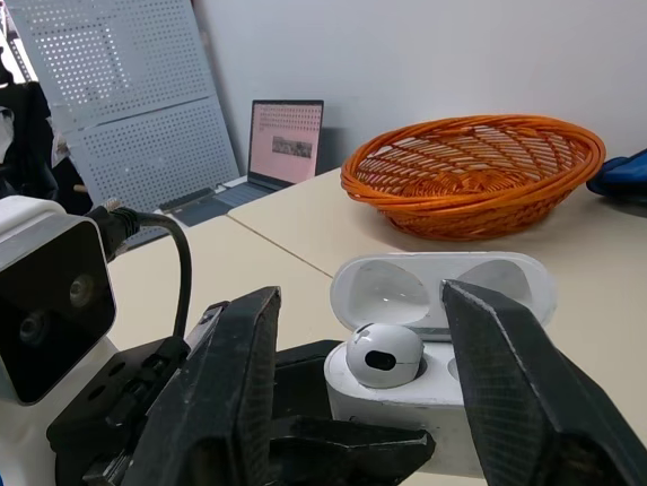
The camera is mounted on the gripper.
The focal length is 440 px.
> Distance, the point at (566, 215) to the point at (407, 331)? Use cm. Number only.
43.5
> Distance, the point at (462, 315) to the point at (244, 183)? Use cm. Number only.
110.2
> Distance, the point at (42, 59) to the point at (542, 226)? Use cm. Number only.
120.3
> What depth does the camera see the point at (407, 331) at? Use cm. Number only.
10.8
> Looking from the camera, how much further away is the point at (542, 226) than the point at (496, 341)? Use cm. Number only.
38.0
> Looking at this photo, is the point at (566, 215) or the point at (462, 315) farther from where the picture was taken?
point at (566, 215)
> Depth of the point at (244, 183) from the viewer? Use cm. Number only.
116.1
